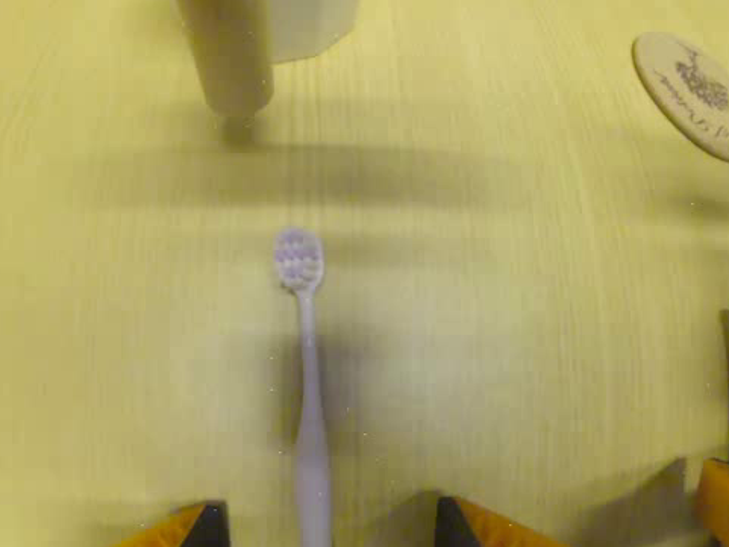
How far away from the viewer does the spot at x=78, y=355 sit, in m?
About 0.135 meters.

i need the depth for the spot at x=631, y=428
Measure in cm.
Close to 15.1 centimeters.

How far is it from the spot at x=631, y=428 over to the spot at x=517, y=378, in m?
Roughly 0.054 meters in a straight line.

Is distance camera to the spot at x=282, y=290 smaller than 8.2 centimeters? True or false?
False.

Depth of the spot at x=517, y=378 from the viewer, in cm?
Somewhere near 15.1 centimeters.

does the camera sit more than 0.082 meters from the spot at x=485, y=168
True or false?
True.

